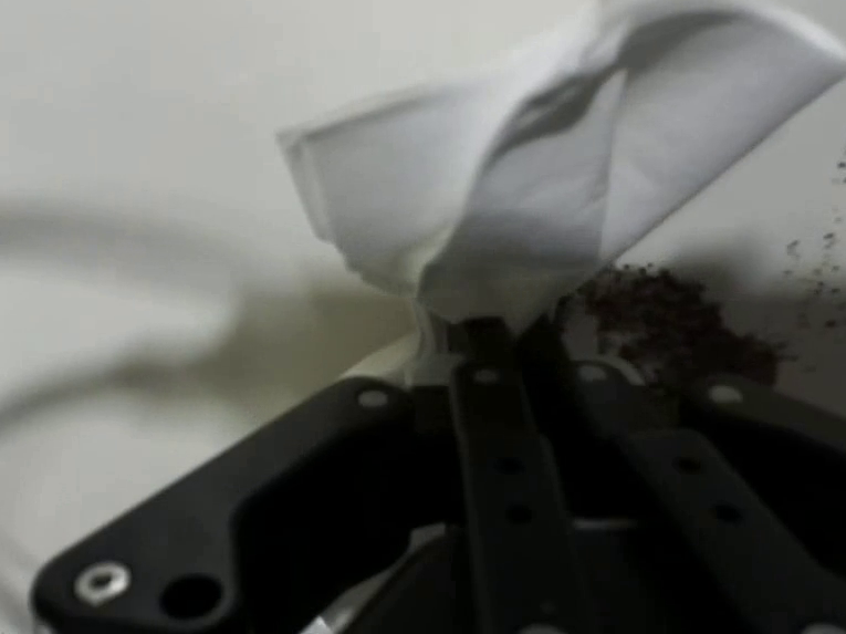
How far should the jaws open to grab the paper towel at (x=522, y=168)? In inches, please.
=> About 1.6 inches
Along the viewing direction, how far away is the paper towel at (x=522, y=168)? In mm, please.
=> About 137 millimetres
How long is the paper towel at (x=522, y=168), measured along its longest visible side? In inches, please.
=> About 3.6 inches
